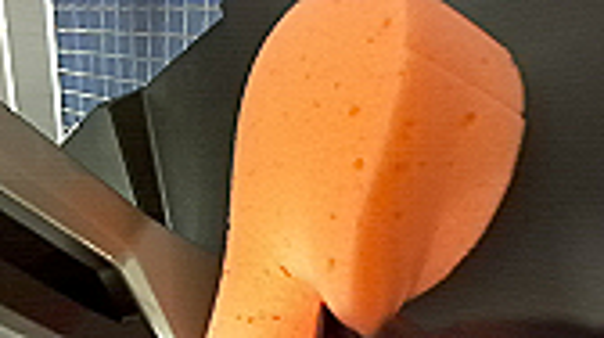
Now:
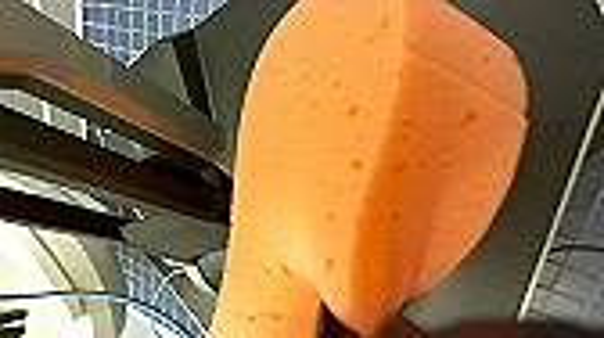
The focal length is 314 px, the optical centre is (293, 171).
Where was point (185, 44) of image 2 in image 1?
[127, 106]
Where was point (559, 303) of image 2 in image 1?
out of view
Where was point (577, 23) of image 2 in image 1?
out of view
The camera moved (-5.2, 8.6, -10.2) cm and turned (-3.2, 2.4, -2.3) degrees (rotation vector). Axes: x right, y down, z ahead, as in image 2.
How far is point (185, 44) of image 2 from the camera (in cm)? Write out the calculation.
Same point in image 1: (127, 106)
Lens distortion: small
With the camera's turn undone = (127, 106) rotated by (3.2, -2.4, 2.3) degrees = (111, 79)
Shift in x = 111 − 185 = -74 px
Pixels from centre = 111 − 293 = -182 px
Depth = (focal length × move right − pixels from centre × move ahead) ÷ shift = (314 × (-5.2) − (-182) × (-10.2)) ÷ (-74) = (-1632.8 − 1856.4) ÷ (-74) = -3489.2 ÷ (-74) = 47.2 cm
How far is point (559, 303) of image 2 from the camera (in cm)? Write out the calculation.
Same point in image 1: out of view, so can't triangulate
Depth ≈ 56.8 cm
